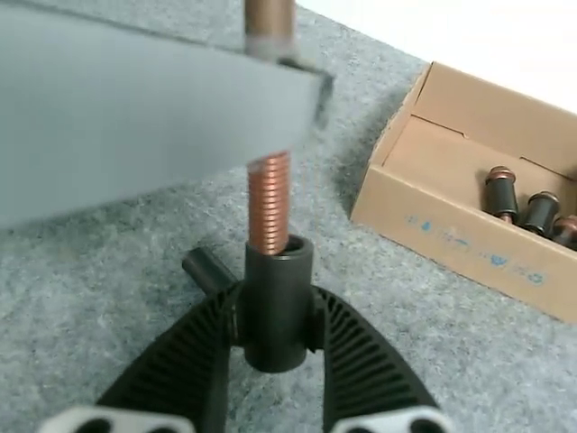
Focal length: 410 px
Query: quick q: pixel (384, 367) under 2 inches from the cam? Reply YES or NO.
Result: NO
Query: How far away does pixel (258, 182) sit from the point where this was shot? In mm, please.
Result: 95 millimeters, roughly.
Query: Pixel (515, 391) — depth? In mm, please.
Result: 211 millimeters from the camera.
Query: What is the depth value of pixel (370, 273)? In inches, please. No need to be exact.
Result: Approximately 10 inches.
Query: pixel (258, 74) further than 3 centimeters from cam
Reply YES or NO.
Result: YES
